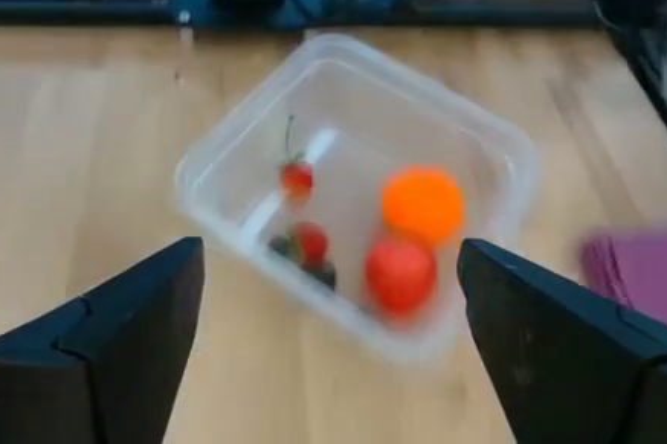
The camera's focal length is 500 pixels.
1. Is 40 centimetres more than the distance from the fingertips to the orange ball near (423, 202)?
Yes
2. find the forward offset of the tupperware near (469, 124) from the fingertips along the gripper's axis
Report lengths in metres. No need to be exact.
Estimated 0.20 metres.
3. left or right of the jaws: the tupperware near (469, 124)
Confirmed: right.
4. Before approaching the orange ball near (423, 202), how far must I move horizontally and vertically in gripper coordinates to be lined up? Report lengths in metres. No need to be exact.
It's 0.07 metres to the right and 0.06 metres down in the gripper's frame.
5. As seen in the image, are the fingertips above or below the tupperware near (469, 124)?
The fingertips appear below the tupperware near (469, 124) in the image.
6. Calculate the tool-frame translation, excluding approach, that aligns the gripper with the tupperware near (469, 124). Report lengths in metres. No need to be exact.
To center the tupperware near (469, 124) on the tool axis, the gripper moves 0.10 metres to the right and 0.02 metres down.
